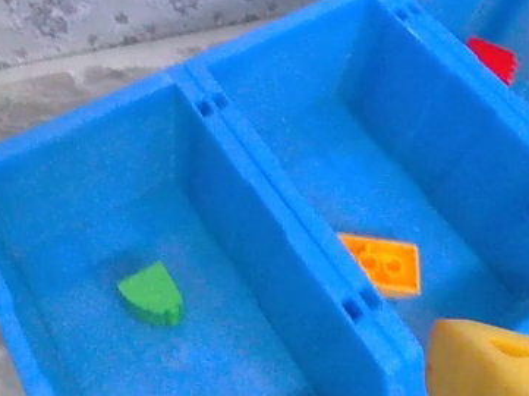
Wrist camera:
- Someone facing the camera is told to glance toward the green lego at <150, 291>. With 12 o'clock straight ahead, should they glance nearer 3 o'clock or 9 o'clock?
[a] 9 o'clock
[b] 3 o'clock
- [b]
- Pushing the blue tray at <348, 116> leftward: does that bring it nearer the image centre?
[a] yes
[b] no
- [a]
